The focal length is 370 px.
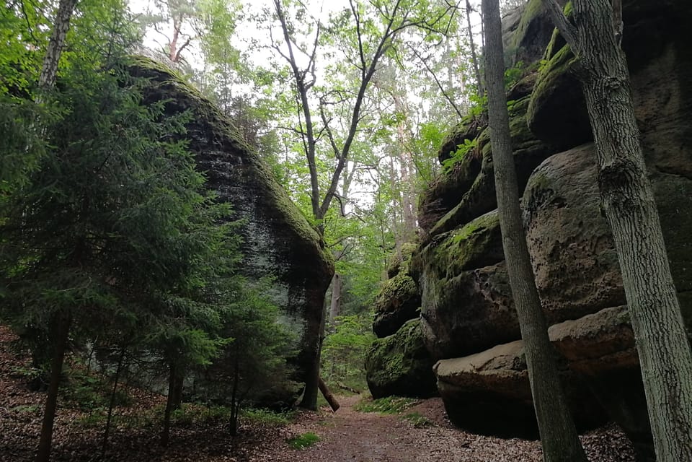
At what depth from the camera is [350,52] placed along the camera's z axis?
52.1ft

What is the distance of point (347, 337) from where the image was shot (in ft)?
58.3

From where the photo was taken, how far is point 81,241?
18.8 feet

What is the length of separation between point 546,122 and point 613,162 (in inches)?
130

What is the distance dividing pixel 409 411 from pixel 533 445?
532cm

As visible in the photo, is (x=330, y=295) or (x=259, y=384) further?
(x=330, y=295)

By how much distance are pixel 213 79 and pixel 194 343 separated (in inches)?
619

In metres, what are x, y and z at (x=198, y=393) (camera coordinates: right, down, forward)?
(-3.97, 4.36, 9.85)

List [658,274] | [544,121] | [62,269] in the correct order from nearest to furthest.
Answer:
[658,274] → [62,269] → [544,121]

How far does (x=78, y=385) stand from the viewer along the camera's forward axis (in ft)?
23.4

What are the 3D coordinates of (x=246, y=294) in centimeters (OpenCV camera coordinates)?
(-223, 141, 816)

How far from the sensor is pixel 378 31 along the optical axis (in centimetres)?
1515

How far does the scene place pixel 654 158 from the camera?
536 cm

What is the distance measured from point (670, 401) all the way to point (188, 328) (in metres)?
6.18

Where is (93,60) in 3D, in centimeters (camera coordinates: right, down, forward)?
(-433, -292, 627)

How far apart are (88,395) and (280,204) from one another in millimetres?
7864

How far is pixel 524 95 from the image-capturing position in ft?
30.7

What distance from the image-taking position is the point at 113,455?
6078 millimetres

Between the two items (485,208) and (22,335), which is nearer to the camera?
(22,335)

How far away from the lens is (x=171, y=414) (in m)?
8.38

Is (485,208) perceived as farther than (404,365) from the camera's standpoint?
No

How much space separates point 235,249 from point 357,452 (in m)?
5.73

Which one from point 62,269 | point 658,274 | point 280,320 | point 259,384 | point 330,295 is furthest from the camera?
point 330,295
